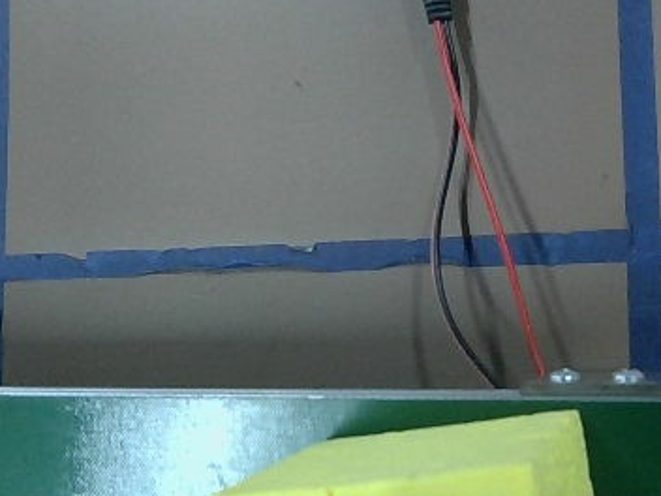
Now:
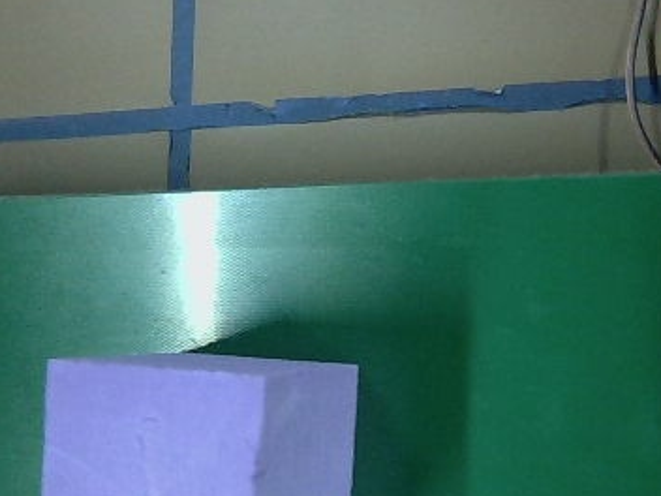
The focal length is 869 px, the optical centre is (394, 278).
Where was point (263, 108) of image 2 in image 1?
[75, 260]
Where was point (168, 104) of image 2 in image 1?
out of view
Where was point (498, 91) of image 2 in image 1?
[310, 248]
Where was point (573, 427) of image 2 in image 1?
out of view
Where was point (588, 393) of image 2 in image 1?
out of view
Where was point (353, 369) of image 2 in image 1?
out of view
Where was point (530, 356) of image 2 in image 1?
out of view
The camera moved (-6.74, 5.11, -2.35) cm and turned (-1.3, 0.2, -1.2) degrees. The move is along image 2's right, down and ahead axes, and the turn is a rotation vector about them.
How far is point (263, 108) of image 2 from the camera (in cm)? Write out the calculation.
In image 1: (75, 260)
Lens distortion: small
Corrected for the turn = (75, 260) rotated by (1.3, -0.2, 1.2) degrees = (72, 234)
Shift in x = 72 - 263 = -191 px
Pixels from centre = 72 - 394 = -322 px
Depth = (focal length × move right - pixels from centre × move ahead) / shift = (869 × (-6.74) - (-322) × (-2.35)) / (-191) = (-5857.06 - 756.7) / (-191) = -6613.76 / (-191) = 34.6 cm
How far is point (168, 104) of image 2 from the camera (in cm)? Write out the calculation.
In image 1: out of view, so can't triangulate
Depth ≈ 35.8 cm
